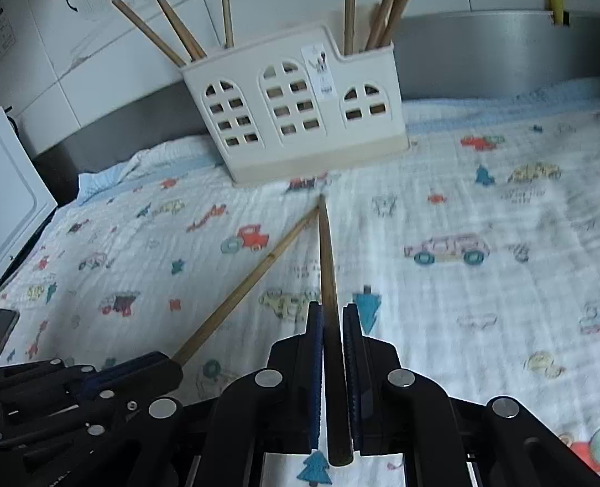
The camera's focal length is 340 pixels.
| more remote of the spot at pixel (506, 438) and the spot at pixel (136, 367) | The spot at pixel (136, 367) |
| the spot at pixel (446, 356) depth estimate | 159 mm |
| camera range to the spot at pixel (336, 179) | 309 mm |
